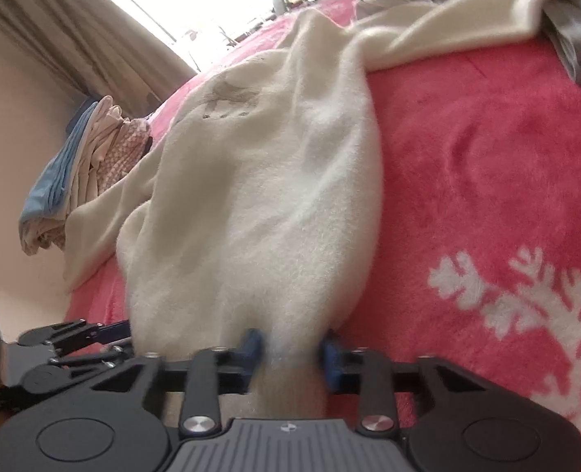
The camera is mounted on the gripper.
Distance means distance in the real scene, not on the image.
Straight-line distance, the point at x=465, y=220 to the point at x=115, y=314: 38.0 cm.
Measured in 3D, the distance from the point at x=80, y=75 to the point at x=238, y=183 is 174.9 cm.
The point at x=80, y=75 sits 123.5 cm from the camera.
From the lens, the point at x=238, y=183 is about 23.9 cm away.
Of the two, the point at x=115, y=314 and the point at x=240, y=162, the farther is the point at x=115, y=314.
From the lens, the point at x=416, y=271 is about 15.3 cm away.
